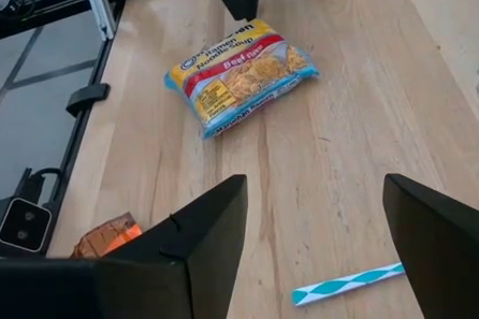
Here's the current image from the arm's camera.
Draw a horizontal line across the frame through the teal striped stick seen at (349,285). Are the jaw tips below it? No.
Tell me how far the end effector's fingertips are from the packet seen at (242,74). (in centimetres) approx 25.7 cm
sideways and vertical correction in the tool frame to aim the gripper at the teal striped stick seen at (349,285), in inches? You'd move 1.5 in right and 5.2 in down.
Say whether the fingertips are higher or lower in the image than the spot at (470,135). In the image, the fingertips appear lower than the spot at (470,135).
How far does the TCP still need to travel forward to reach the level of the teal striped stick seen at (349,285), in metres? Approx. 0.092 m.
